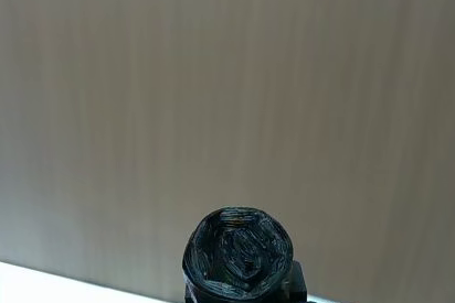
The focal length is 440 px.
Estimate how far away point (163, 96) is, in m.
0.429
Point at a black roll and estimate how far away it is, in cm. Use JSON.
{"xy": [237, 260], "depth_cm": 13.9}
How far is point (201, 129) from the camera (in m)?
0.434
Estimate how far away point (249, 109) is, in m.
0.414
